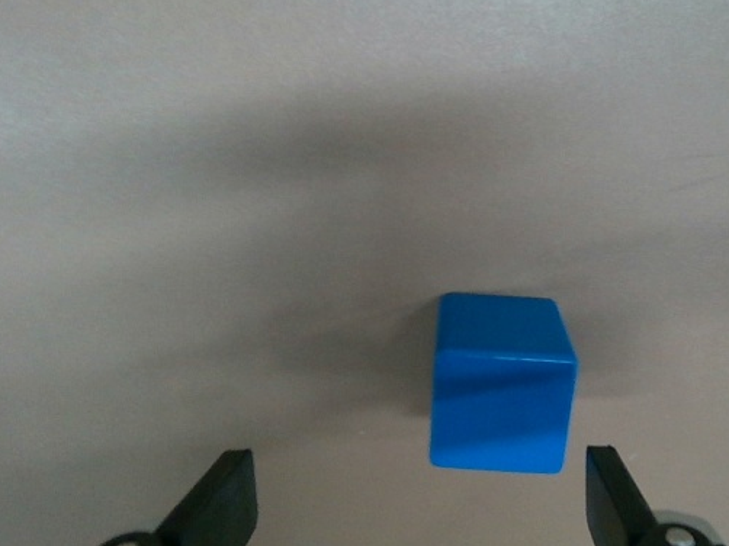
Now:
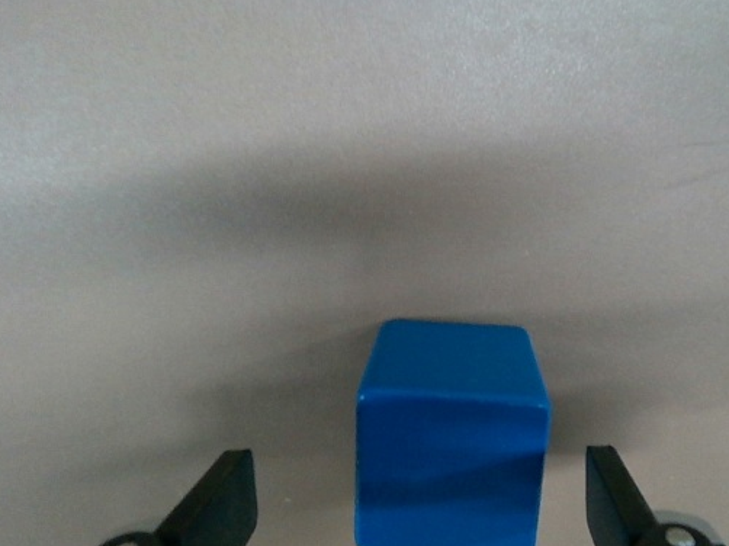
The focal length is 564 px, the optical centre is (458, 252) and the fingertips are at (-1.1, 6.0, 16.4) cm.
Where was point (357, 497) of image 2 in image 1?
[431, 427]
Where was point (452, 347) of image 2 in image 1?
[498, 316]
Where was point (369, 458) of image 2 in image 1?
[442, 399]
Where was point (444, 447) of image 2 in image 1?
[498, 392]
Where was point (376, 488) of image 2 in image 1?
[446, 421]
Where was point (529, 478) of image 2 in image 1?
[561, 417]
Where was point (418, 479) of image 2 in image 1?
[478, 415]
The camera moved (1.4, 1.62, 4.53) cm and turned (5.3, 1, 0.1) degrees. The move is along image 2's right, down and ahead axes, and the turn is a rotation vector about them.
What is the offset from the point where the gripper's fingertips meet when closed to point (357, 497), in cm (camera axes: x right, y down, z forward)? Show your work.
Same point in image 1: (431, 427)
Lens distortion: small
With the camera's turn undone = (431, 427) rotated by (-5.3, -1, -0.1) degrees = (420, 486)
Parallax in x = 420 − 357 = 63 px
Pixels from centre = 420 − 458 = -38 px
Depth = (focal length × move right − pixels from centre × move ahead) ÷ parallax = (564 × 1.4 − (-38) × 4.53) ÷ 63 = (789.6 − (-172.14)) ÷ 63 = 961.74 ÷ 63 = 15.3 cm
Right of the camera = (x − centre x) × depth ÷ focal length = (357 − 458) × 15.3 ÷ 564 = -2.7 cm
Down from the camera = (y − centre y) × depth ÷ focal length = (497 − 252) × 15.3 ÷ 564 = 6.6 cm
From the fingertips = (right, down, depth) − fingertips = (-2.7, 6.6, 15.3) − (-1.1, 6.0, 16.4) = (-1.6, 0.6, -1.1) cm
If I closed now, would that point be between the fingertips? yes
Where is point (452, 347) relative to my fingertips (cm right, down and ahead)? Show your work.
Same point in image 1: (498, 316)
Lens distortion: small
With the camera's turn undone = (498, 316) rotated by (-5.3, -1, -0.1) degrees = (489, 369)
Parallax in x = 489 − 452 = 37 px
Pixels from centre = 489 − 458 = 31 px
Depth = (focal length × move right − pixels from centre × move ahead) ÷ parallax = (564 × 1.4 − 31 × 4.53) ÷ 37 = (789.6 − 140.43) ÷ 37 = 649.17 ÷ 37 = 17.5 cm
Right of the camera = (x − centre x) × depth ÷ focal length = (452 − 458) × 17.5 ÷ 564 = -0.2 cm
Down from the camera = (y − centre y) × depth ÷ focal length = (347 − 252) × 17.5 ÷ 564 = 2.9 cm
From the fingertips = (right, down, depth) − fingertips = (-0.2, 2.9, 17.5) − (-1.1, 6.0, 16.4) = (0.9, -3.1, 1.1) cm
If I closed now, would that point be between the fingertips? no
